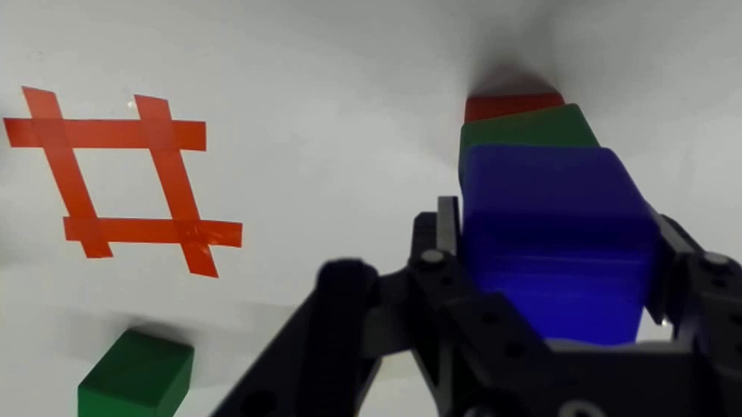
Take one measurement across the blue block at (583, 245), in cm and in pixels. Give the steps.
Real size ≈ 5.1 cm
Endpoints: (463, 242), (657, 247)
Size in the image = √((657 - 463)² + (247 - 242)²) = 194 px
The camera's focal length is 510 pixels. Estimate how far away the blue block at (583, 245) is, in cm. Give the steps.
Depth = focal length · real size / size in the image = 510 · 5.1 / 194 = 13.4 cm
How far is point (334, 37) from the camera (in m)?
0.260
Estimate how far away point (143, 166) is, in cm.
30.1
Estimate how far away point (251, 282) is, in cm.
33.6
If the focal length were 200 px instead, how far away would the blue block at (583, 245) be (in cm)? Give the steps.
Depth = focal length · real size / size in the image = 200 · 5.1 / 194 = 5.3 cm
